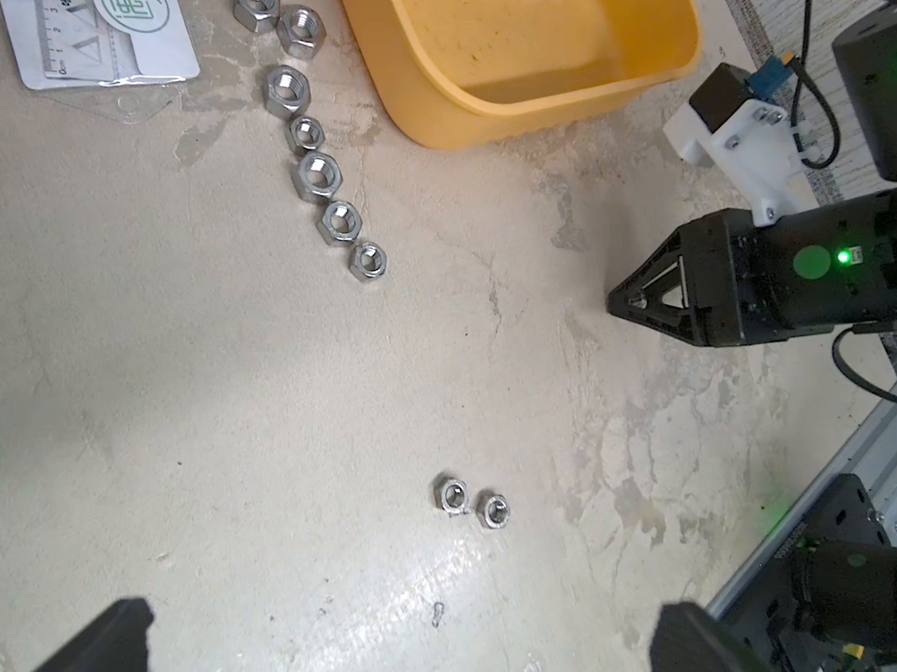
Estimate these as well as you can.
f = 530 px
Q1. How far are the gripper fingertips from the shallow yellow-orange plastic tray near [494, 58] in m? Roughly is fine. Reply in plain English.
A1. The gap is 0.35 metres.

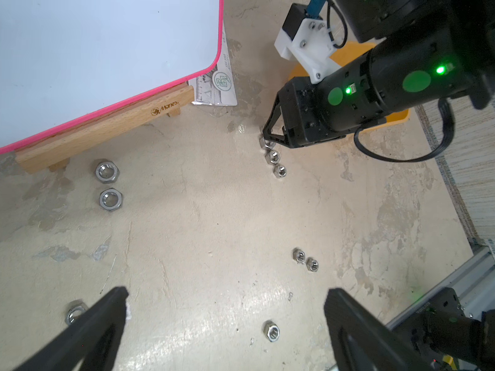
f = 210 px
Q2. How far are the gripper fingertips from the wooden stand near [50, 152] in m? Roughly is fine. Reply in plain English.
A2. The gap is 0.21 metres.

